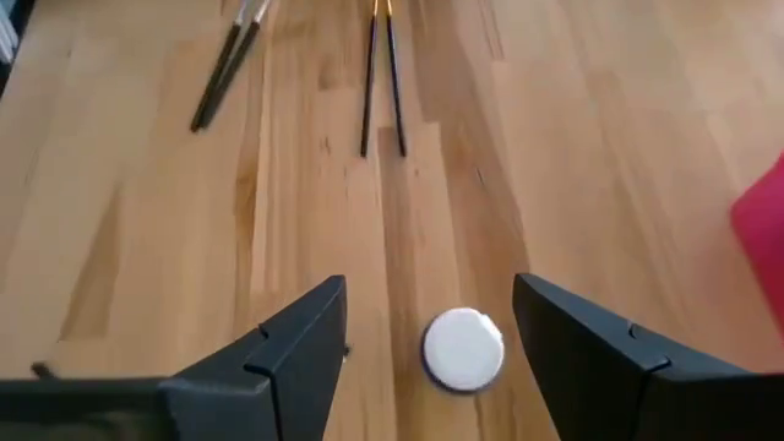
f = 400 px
Seen from the camera, does the thin dark paintbrush located at column 374, row 20 have to move closer or farther to get over to the white cap located at column 463, row 338?
closer
Is the claw left of the white cap located at column 463, row 338?
Yes.
which direction does the thin dark paintbrush located at column 374, row 20 need to go to line up with the gripper, right or left as seen in the picture?
right
Ignoring left and right, is the thin dark paintbrush located at column 374, row 20 up or down from the white cap located at column 463, row 338 in the picture?
up
